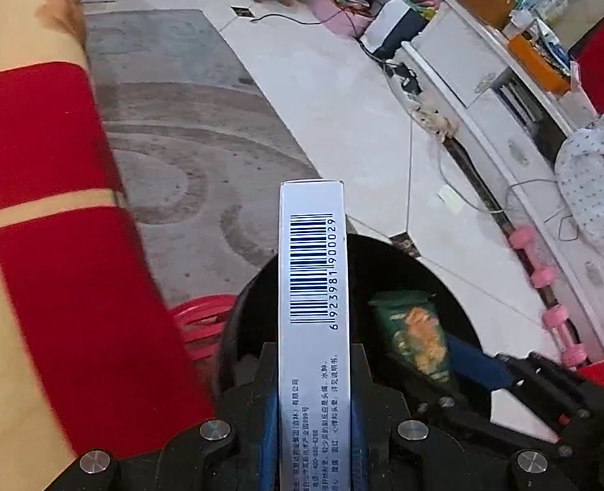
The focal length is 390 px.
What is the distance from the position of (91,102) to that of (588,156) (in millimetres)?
1358

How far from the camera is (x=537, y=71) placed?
43.11 inches

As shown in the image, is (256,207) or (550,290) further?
(550,290)

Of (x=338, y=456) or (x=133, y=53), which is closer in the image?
(x=338, y=456)

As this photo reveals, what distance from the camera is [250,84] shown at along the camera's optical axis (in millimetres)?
1107

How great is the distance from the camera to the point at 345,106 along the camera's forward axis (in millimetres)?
1273

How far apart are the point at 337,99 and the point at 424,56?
535 mm

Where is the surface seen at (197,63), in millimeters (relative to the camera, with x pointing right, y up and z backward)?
(-311, 542, -1056)

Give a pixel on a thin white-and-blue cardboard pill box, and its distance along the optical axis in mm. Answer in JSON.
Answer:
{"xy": [313, 356], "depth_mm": 97}

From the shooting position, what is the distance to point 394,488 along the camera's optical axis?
64 mm

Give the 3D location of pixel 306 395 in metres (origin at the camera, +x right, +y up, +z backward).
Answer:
(0.001, -0.038, -0.094)

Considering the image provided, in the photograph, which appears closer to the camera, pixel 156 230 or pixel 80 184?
pixel 80 184

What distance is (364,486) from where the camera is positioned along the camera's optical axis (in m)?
0.067

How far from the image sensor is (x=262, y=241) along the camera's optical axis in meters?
0.834

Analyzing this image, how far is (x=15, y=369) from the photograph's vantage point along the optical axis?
132 mm

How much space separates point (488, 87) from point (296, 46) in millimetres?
747

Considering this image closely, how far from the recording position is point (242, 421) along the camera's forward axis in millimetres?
83

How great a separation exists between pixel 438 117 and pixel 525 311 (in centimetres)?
82.2
